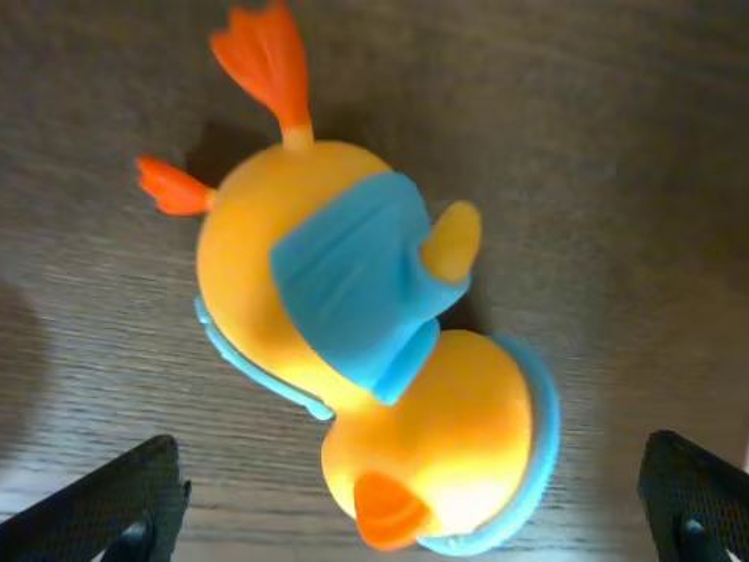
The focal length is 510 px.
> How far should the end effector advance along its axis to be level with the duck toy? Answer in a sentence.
Along the tool axis, the duck toy sits beyond the tool tip by 12 mm.
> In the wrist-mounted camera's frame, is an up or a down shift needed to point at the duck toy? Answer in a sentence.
In the camera picture, the vertical way to aim at the duck toy is up.
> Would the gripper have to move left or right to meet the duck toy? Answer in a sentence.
In the photo, the duck toy is found to the left of the gripper.
